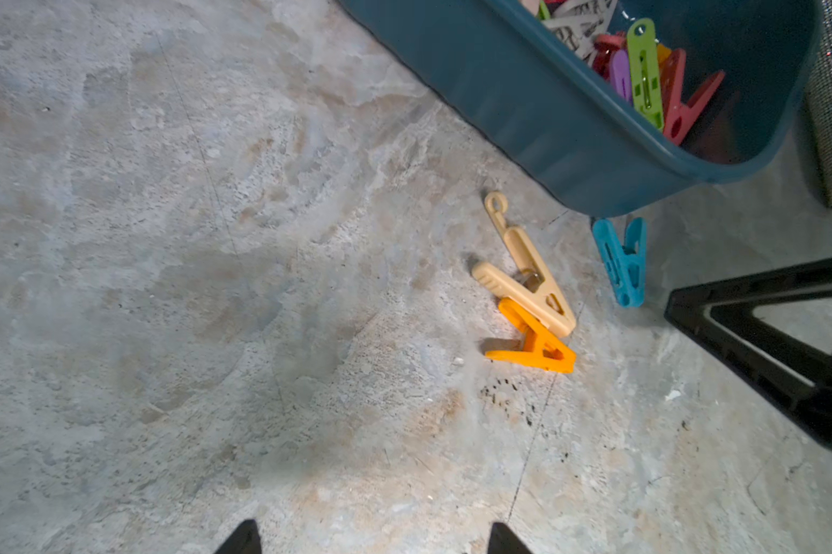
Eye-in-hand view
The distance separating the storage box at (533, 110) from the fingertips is 18cm.
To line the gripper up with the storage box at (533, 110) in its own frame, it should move 7cm to the right and 10cm up.
